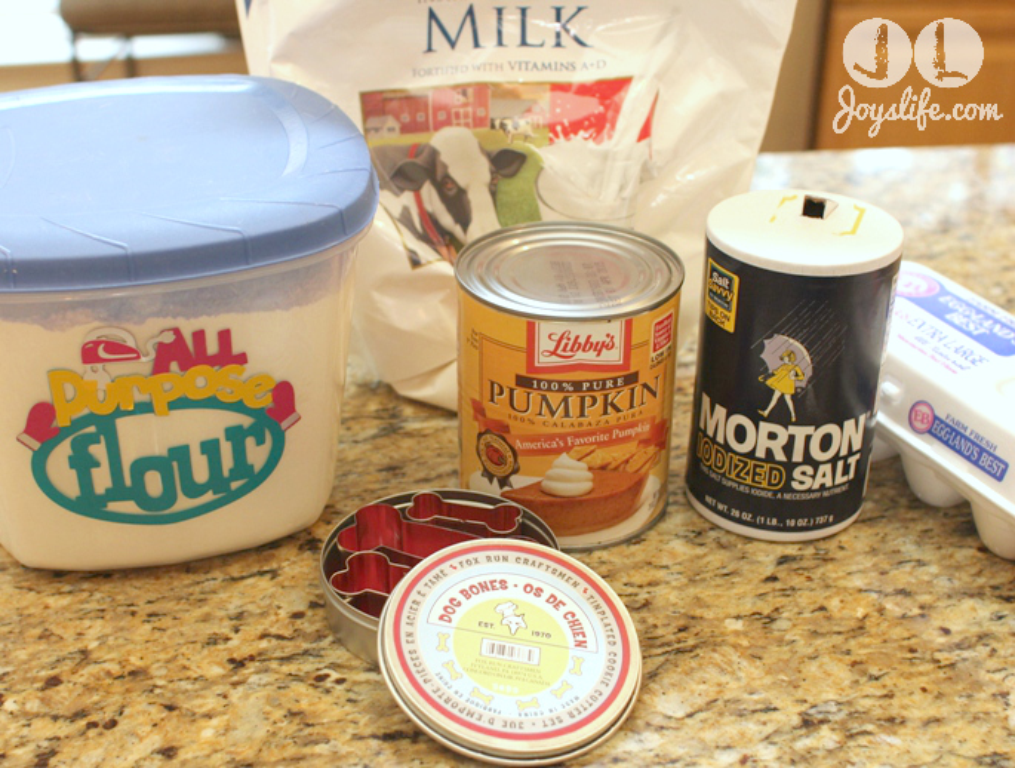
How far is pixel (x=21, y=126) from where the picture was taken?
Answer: 71.9 cm.
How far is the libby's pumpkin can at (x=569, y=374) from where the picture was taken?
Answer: 69.7 cm.
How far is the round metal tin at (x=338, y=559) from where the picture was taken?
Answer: 71.5 cm.
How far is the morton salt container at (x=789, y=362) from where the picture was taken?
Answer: 70.1 cm.
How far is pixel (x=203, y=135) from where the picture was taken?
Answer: 71.8 cm.
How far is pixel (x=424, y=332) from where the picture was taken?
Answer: 84.4 cm.
